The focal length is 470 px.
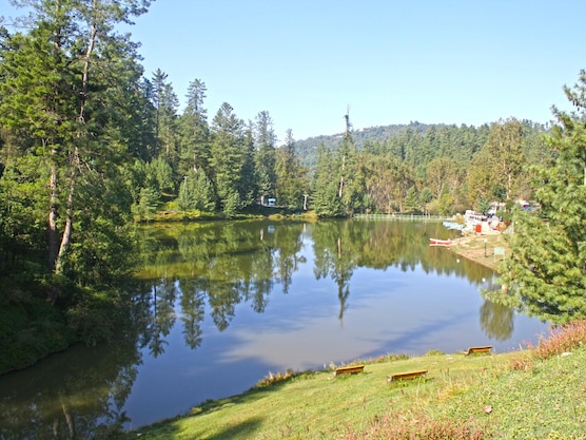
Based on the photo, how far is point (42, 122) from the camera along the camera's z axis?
801 inches

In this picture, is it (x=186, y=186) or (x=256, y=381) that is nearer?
(x=256, y=381)

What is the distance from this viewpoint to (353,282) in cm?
3785

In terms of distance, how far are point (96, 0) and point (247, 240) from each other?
40.0m

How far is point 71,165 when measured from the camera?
811 inches

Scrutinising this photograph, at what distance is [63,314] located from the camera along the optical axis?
21.0m

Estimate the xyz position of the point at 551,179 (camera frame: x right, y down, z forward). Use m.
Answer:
(9.46, -1.46, 17.38)

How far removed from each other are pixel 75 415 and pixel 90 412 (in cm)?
45

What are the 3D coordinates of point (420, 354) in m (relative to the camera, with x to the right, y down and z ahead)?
(5.73, 6.04, 21.40)

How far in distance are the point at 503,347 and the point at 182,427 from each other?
15.9 m

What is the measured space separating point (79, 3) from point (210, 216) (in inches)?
2360

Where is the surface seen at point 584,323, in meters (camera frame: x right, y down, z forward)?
(6.76, 2.40, 11.02)

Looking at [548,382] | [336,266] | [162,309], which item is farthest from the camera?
[336,266]

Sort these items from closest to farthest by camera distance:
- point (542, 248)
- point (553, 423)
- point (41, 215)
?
1. point (553, 423)
2. point (542, 248)
3. point (41, 215)

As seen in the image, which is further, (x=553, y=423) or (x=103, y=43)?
(x=103, y=43)

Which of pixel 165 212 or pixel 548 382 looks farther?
pixel 165 212

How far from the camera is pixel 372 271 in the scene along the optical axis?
4299 cm

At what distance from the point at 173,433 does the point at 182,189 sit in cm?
6560

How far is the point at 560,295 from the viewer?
1642 cm

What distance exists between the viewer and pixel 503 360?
12.8m

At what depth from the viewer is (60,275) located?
793 inches

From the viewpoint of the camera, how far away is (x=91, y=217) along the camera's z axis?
22092mm

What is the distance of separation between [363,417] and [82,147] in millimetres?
17127
